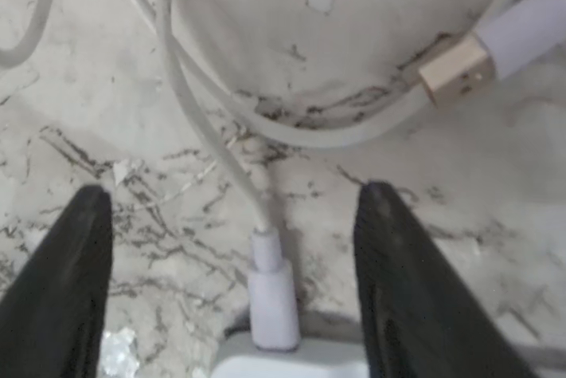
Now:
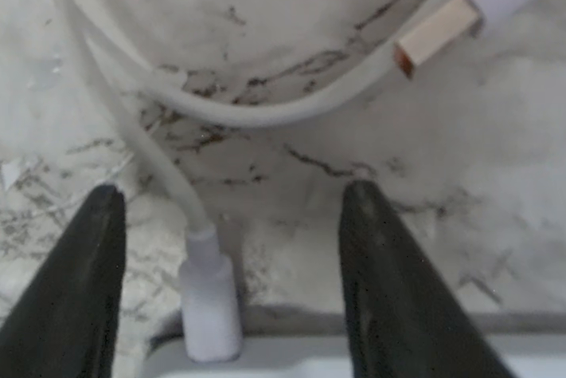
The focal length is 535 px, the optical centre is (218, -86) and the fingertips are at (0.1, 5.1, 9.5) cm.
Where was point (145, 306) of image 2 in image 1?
[221, 299]
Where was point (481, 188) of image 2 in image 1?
[515, 222]
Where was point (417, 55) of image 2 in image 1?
[432, 84]
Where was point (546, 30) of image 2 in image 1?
out of view
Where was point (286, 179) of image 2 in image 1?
[339, 197]
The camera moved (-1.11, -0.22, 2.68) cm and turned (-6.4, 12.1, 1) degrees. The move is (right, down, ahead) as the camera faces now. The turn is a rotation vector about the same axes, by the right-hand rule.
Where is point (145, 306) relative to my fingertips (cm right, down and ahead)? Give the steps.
Match in image 1: (221, 299)
Lens distortion: small
Without the rotation = (221, 299) rotated by (6.4, -12.1, -1) degrees = (116, 222)
Disparity in y = 222 - 306 = -84 px
Pixels from centre = 222 - (-86) = 308 px
Depth = (focal length · move down - pixels from centre · move ahead) / disparity = (535 · (-0.22) - 308 · 2.68) / (-84) = (-117.7 - 825.44) / (-84) = -943.14 / (-84) = 11.2 cm
Right of the camera ≈ -1.5 cm
Down from the camera ≈ 7.7 cm
Offset = (right, down, depth) - fingertips = (-1.5, 7.7, 11.2) - (0.1, 5.1, 9.5) = (-1.6, 2.6, 1.7) cm
Would closing now pinch that exact spot? no
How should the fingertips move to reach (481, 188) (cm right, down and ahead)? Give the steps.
Match in image 1: (515, 222)
Lens distortion: small
Without the rotation = (515, 222) rotated by (6.4, -12.1, -1) degrees = (374, 122)
Disparity in x = 374 - 481 = -107 px
Pixels from centre = 374 - 218 = 156 px
Depth = (focal length · move right - pixels from centre · move ahead) / disparity = (535 · (-1.11) - 156 · 2.68) / (-107) = (-593.85 - 418.08) / (-107) = -1011.93 / (-107) = 9.5 cm
Right of the camera ≈ 4.6 cm
Down from the camera ≈ 4.5 cm
Offset = (right, down, depth) - fingertips = (4.6, 4.5, 9.5) - (0.1, 5.1, 9.5) = (4.5, -0.6, 0.0) cm
Would closing now pinch that exact spot? maybe
